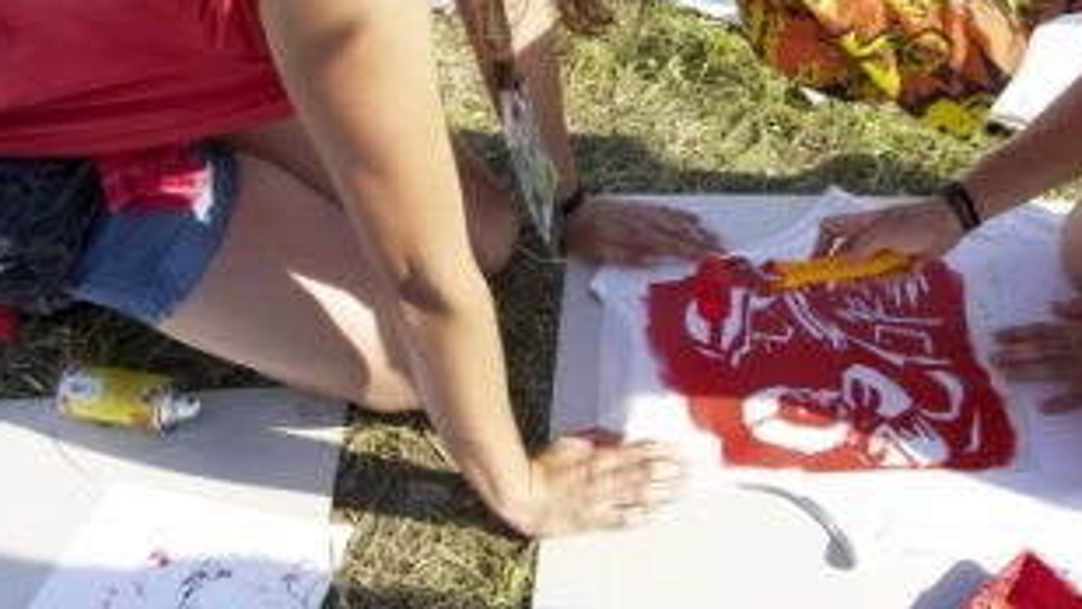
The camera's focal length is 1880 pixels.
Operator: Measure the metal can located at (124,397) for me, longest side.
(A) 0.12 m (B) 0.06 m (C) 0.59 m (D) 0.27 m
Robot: A
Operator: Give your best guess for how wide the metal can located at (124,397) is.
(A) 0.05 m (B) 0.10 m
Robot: A
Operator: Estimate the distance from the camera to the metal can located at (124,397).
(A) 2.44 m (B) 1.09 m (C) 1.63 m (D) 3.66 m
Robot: C
